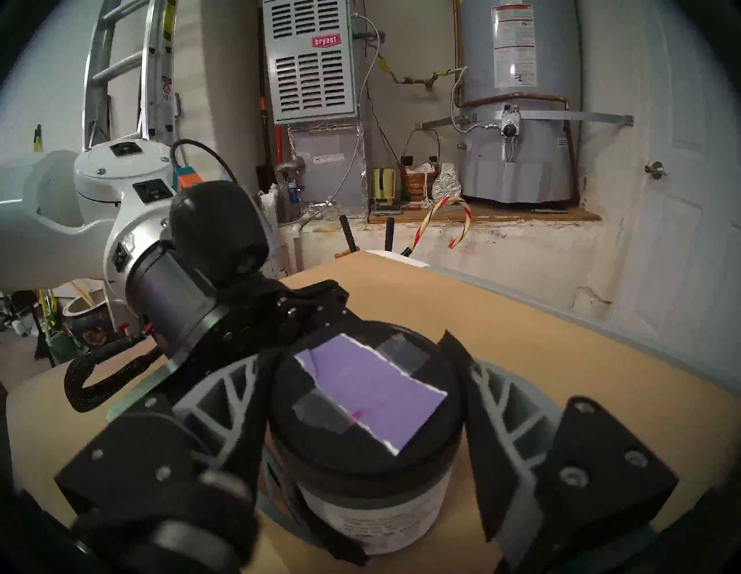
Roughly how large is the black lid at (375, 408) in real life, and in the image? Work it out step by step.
Actual size: about 6.1 cm
Opposite edges: (270, 399), (462, 417)
Size in pixels = sqrt((462 - 270)^2 + (417 - 399)^2) = 193 px
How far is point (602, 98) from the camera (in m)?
1.045
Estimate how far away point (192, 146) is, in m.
1.183
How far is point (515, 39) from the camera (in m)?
1.016
